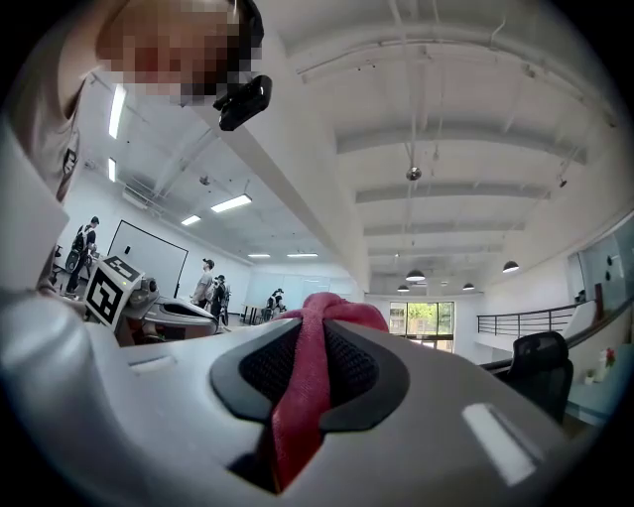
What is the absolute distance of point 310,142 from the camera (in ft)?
4.557

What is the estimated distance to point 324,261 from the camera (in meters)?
5.843

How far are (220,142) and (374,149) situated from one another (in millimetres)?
2691

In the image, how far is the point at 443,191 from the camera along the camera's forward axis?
8.018 ft

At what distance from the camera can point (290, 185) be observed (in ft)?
3.734

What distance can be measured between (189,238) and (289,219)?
12.321ft

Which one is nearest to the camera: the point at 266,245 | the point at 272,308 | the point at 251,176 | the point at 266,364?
the point at 266,364

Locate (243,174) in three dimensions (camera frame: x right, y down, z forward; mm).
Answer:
(-1609, -1733, 2841)

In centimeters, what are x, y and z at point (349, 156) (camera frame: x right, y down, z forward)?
(56.3, -165.9, 224.9)

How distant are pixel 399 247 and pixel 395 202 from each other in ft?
6.925

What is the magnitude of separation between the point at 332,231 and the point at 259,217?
3.285 m

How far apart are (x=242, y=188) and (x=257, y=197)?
45.2 centimetres

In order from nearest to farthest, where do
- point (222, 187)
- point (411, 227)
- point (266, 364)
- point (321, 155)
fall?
1. point (266, 364)
2. point (321, 155)
3. point (222, 187)
4. point (411, 227)

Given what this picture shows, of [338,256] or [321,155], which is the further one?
[338,256]

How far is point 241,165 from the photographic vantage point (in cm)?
260.9

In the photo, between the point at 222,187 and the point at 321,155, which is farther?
the point at 222,187

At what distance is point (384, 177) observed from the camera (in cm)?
262.6

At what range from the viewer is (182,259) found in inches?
80.23

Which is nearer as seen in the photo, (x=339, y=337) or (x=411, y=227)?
(x=339, y=337)

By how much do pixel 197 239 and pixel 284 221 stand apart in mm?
3379

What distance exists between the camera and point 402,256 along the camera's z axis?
4923 millimetres

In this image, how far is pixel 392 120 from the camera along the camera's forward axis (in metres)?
1.575

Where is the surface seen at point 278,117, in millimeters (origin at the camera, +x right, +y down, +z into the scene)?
(-306, -1075, 911)
